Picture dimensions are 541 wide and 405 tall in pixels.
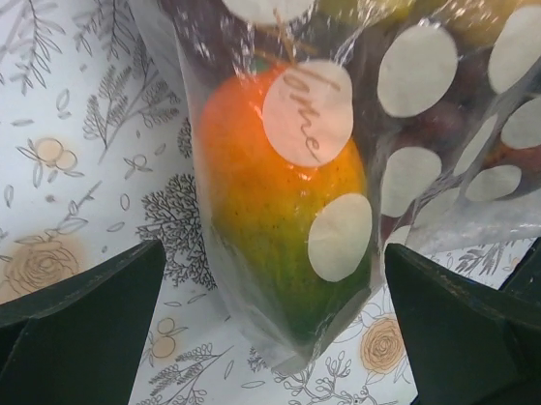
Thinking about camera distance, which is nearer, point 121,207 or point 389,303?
point 121,207

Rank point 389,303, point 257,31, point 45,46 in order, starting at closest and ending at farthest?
point 257,31 → point 45,46 → point 389,303

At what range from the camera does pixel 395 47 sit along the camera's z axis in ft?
0.38

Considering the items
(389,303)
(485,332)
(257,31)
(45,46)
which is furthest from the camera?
(389,303)

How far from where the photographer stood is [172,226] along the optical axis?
0.18 m

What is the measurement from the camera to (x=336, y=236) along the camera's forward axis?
11.6 centimetres

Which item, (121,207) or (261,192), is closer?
(261,192)

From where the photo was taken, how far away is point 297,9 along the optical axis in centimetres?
10.2

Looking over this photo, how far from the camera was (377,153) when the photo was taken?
0.13 meters

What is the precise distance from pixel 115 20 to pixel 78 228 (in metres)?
0.09

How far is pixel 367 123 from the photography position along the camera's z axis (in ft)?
0.39

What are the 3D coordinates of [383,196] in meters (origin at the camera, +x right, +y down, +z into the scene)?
(0.043, -0.002, 0.144)

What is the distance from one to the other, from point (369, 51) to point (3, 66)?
14.2 cm

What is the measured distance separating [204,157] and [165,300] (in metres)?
0.10

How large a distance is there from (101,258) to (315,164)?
117 mm

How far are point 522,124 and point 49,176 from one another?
0.21m

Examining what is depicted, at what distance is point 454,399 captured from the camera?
0.09 m

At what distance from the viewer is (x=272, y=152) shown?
0.351 ft

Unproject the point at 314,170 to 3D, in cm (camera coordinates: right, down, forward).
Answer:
(1.3, -0.9, 10.9)

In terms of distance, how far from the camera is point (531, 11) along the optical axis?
0.12 m

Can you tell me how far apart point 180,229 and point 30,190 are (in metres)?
0.07

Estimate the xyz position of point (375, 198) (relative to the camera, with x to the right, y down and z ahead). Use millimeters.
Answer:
(36, -1, 130)

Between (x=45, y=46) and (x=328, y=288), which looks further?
(x=45, y=46)
